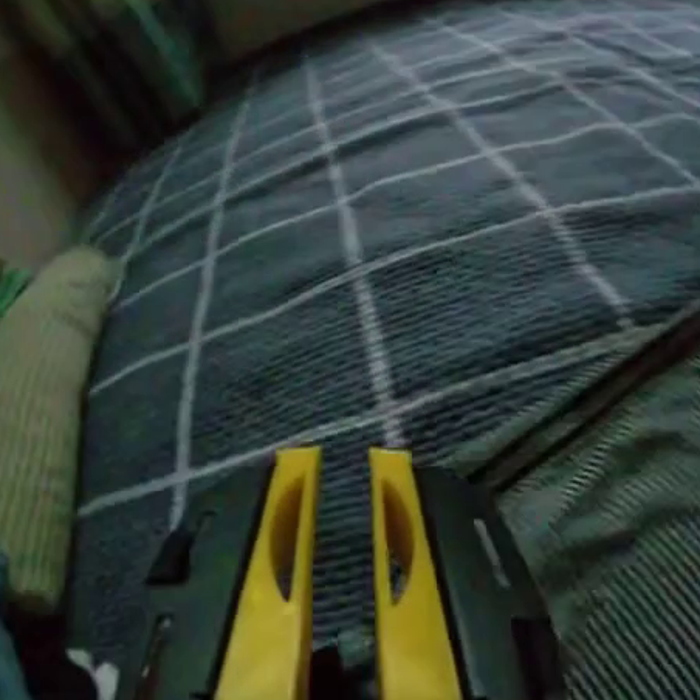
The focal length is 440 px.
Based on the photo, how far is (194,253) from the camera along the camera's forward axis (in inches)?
35.02

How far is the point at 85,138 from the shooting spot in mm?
1831

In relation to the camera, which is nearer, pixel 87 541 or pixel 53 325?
pixel 87 541

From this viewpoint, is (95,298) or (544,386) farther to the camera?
(95,298)

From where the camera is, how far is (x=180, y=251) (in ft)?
3.027

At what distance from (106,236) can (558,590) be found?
1434 millimetres

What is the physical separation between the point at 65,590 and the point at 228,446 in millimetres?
321

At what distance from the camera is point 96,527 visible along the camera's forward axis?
52.8 cm

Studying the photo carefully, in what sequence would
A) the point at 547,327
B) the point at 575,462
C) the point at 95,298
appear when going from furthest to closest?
the point at 95,298 > the point at 547,327 > the point at 575,462

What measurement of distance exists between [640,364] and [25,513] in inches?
30.18

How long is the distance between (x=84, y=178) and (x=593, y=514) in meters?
2.251

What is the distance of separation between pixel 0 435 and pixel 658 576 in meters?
0.804

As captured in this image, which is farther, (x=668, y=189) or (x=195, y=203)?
(x=195, y=203)

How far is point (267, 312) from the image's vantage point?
668 mm

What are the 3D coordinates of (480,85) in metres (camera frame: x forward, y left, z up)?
(0.979, -0.314, 0.667)

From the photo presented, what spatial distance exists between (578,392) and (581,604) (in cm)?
20.8

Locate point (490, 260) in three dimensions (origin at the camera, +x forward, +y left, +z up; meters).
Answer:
(0.570, -0.184, 0.123)

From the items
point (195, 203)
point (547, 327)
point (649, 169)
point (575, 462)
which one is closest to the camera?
point (575, 462)

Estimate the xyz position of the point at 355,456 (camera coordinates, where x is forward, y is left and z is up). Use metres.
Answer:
(0.456, -0.006, -0.112)

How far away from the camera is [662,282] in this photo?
0.463 m

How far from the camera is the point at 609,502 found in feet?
1.088

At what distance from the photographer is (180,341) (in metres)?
0.710

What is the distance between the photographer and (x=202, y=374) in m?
0.637
